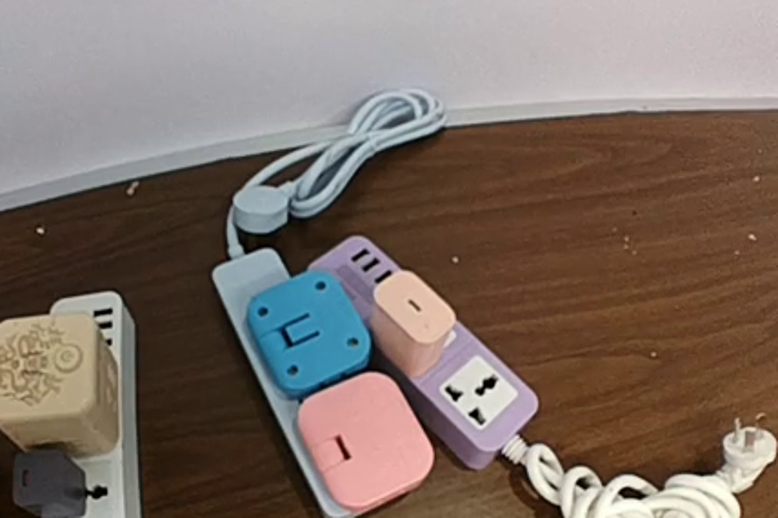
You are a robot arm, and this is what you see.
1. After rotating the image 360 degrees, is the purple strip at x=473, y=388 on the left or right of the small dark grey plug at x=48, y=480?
Right.
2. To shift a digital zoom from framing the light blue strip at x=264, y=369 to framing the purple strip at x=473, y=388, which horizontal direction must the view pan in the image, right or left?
Right.
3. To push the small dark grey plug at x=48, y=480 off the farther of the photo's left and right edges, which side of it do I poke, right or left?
Left.
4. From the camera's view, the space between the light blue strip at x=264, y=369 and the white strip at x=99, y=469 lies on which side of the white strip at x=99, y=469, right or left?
Right.
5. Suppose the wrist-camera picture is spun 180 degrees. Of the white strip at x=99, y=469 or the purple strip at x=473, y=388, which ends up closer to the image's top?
The white strip.
